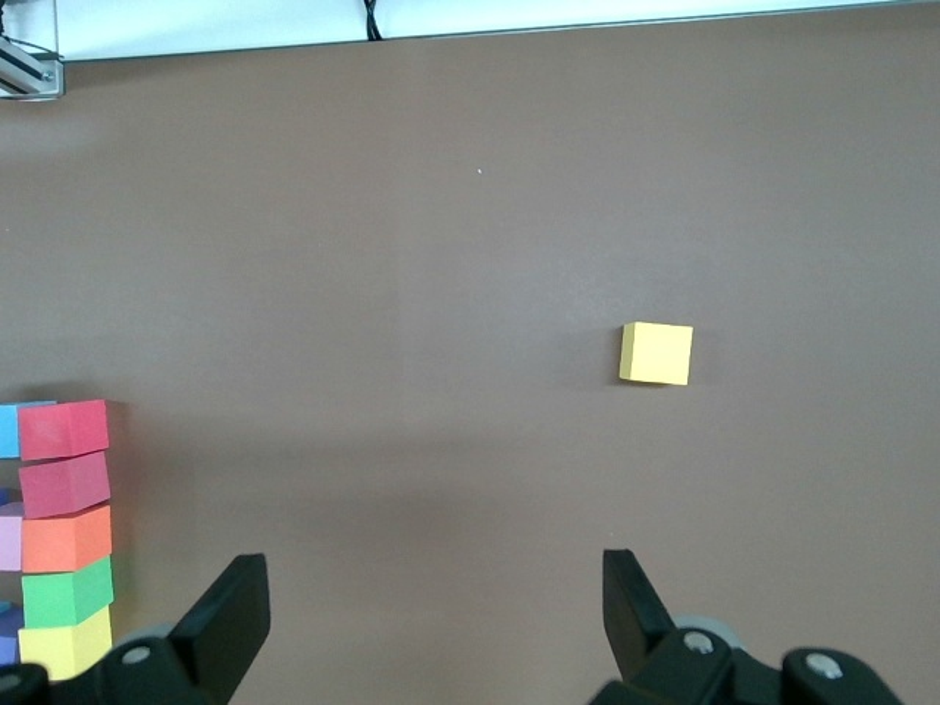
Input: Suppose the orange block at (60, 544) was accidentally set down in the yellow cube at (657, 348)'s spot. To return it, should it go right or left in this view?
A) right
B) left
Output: B
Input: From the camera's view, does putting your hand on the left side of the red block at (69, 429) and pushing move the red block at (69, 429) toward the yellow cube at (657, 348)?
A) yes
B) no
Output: A
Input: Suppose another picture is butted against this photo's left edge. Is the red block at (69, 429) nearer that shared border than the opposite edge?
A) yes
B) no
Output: A
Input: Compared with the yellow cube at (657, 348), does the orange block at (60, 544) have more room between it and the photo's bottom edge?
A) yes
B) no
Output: B
